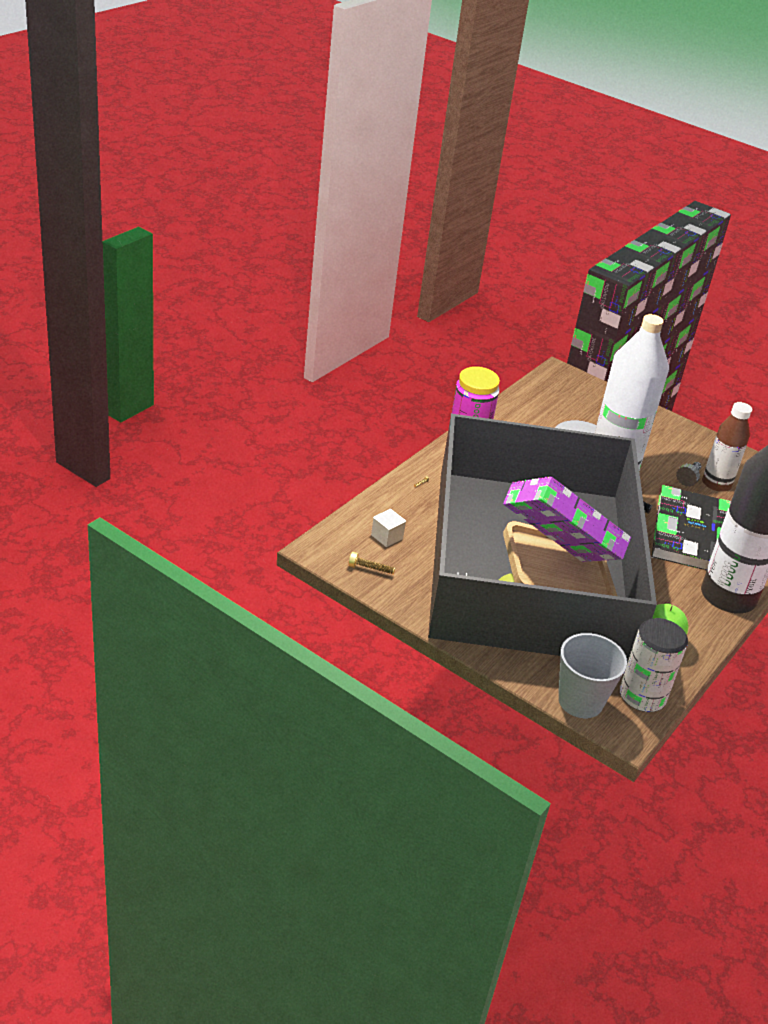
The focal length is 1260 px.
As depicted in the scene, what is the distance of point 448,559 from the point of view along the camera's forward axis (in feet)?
6.32

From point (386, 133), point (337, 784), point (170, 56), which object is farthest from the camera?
point (170, 56)

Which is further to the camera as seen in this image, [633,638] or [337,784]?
[633,638]

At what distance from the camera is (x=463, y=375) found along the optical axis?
2118 millimetres

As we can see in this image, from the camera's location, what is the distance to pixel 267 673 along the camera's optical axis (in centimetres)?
141.8

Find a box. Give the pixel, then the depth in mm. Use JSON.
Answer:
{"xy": [567, 520], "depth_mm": 1761}

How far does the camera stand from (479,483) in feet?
6.85

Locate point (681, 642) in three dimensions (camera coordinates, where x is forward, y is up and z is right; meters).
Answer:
(1.659, -0.172, 0.393)

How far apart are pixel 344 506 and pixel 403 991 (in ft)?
2.48

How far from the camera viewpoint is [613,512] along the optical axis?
6.774ft

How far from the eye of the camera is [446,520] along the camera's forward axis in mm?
1811

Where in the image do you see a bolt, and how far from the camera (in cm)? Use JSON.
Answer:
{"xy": [689, 474], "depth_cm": 213.4}

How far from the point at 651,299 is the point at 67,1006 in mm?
2178

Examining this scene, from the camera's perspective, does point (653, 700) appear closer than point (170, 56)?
Yes

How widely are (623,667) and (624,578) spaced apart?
0.29 m

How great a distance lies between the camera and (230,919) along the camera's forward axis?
175.1cm

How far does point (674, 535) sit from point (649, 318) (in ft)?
1.14

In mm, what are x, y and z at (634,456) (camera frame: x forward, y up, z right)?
(1991, 88, 397)

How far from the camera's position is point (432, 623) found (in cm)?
177.2
